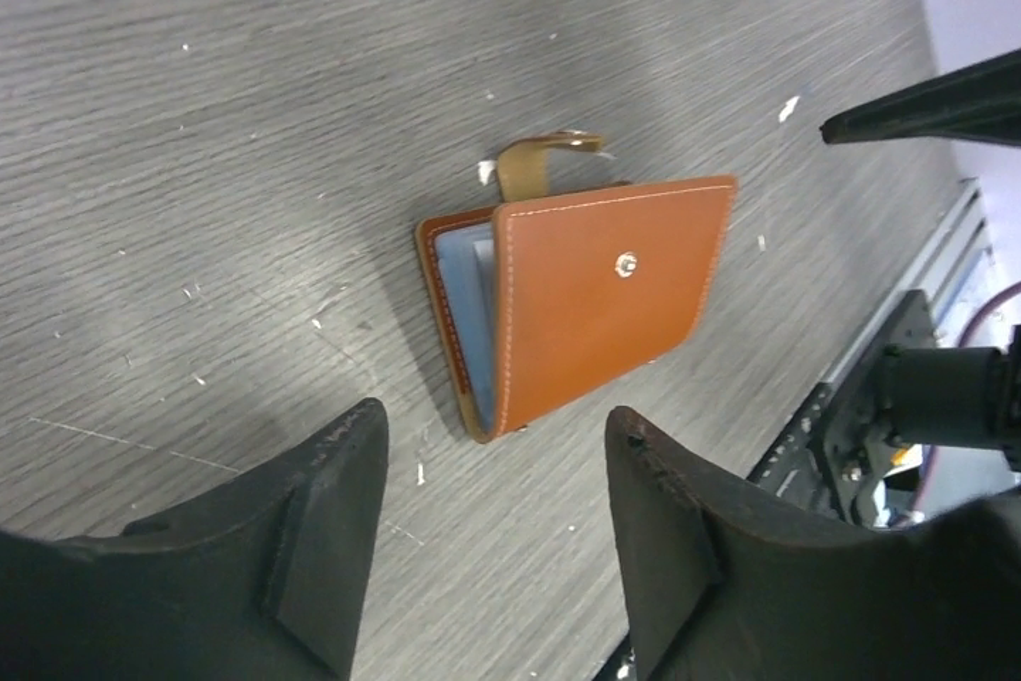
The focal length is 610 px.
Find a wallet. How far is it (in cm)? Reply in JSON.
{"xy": [599, 298], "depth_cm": 19.8}
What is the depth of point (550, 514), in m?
0.228
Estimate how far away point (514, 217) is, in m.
0.166
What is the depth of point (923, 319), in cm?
45.2
